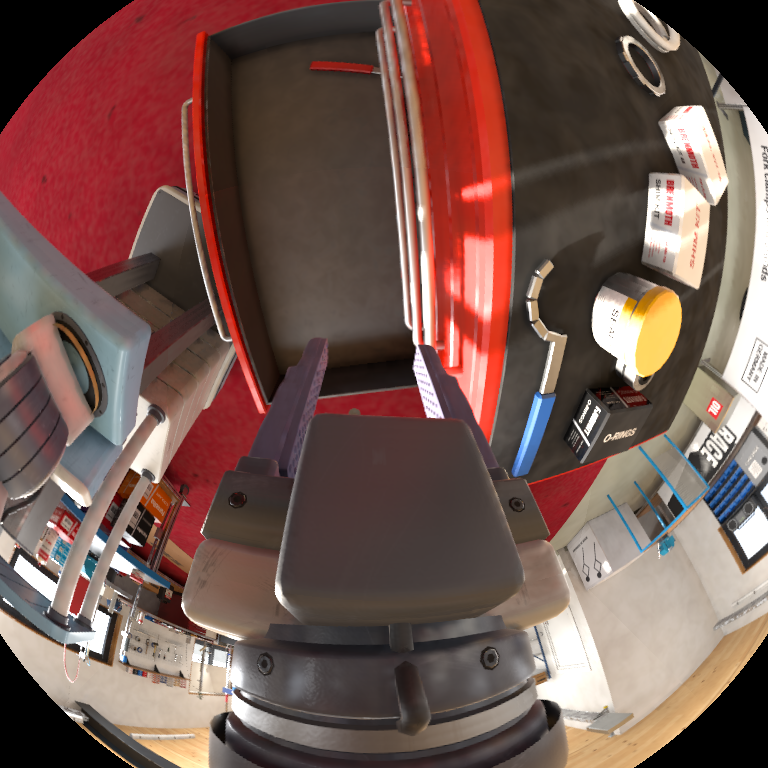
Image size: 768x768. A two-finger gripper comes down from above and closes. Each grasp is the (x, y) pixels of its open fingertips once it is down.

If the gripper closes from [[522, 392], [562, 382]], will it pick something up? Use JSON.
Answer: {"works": true}

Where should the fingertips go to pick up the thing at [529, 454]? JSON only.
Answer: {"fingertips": [[524, 392], [560, 382]]}

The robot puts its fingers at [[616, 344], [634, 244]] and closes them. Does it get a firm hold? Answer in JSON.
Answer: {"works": false, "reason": "finger_hits_object"}

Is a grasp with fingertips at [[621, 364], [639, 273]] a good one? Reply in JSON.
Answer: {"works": true}

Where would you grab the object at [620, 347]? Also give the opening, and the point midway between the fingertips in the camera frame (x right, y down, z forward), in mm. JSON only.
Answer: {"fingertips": [[618, 364], [651, 277]], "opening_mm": 90, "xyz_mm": [229, -56, 172]}

